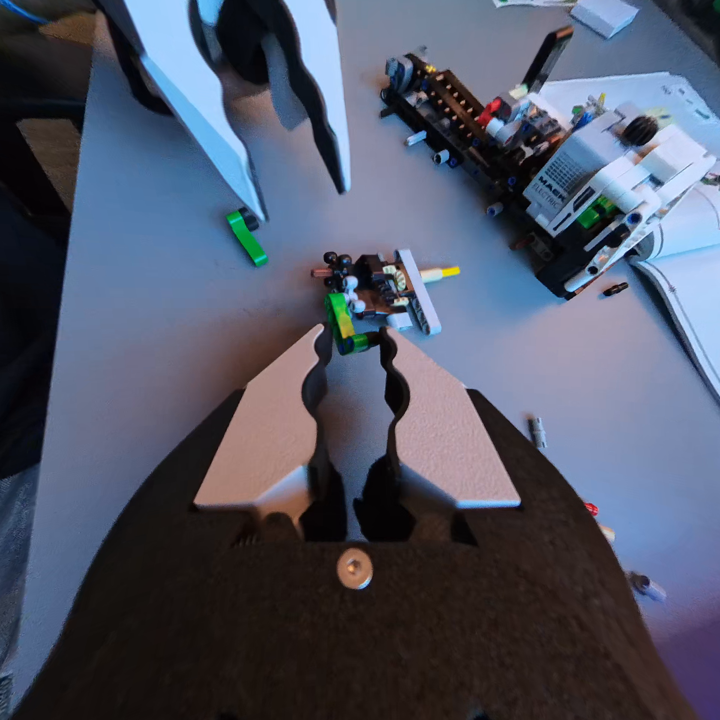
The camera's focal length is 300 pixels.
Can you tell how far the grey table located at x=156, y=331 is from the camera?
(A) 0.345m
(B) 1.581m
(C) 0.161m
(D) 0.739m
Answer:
C
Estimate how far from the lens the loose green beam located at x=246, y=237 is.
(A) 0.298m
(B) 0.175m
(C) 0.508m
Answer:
B
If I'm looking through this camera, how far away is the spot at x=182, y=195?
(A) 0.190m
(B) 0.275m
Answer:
A
